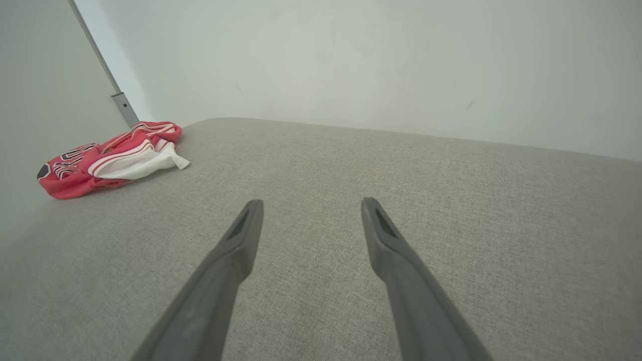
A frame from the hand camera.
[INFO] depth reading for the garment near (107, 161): 31.9 centimeters
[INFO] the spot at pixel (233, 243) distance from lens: 8.5 centimeters
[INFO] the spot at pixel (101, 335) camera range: 18.1 centimeters
